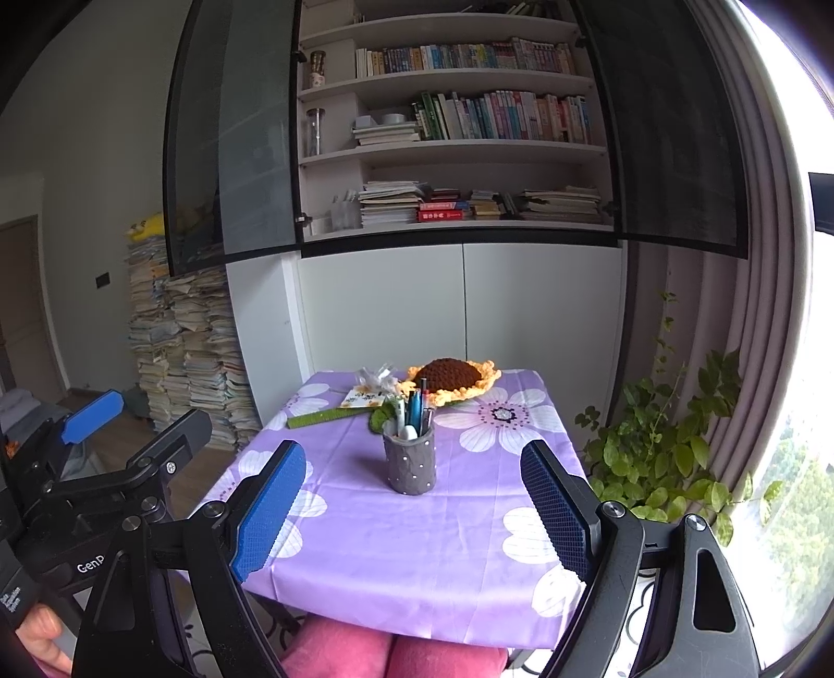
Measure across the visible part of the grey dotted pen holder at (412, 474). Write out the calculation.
Real size ≈ 6.4 cm
Opposite edges: (387, 458), (435, 456)
Size in pixels = √((435 − 387)² + (458 − 456)²) = 48 px
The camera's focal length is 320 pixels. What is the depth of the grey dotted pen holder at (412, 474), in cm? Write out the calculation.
Distance from the camera = focal length × real size ÷ size in pixels = 320 × 6.4 ÷ 48 = 42.7 cm
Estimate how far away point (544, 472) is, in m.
0.098
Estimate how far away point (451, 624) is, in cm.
25.9
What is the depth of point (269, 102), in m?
0.680
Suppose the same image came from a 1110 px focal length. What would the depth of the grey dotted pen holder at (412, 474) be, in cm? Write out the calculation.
Distance from the camera = focal length × real size ÷ size in pixels = 1110 × 6.4 ÷ 48 = 148.0 cm
